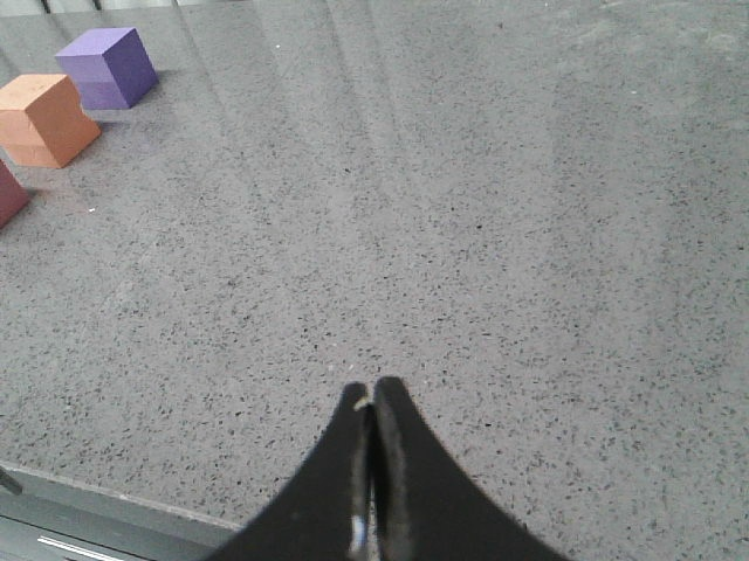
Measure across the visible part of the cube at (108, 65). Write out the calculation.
Real size ≈ 9.1 cm
Edges: (88, 30), (131, 105)
Apparent size = sqrt((131 - 88)^2 + (105 - 30)^2) = 86 px
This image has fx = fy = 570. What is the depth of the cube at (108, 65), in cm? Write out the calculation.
Distance = focal length * real size / apparent size = 570 * 9.1 / 86 = 60.3 cm
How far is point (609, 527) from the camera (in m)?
0.240
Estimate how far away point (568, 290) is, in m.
0.332
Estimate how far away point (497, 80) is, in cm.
51.4
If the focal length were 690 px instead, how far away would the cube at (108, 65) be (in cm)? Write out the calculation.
Distance = focal length * real size / apparent size = 690 * 9.1 / 86 = 73.0 cm
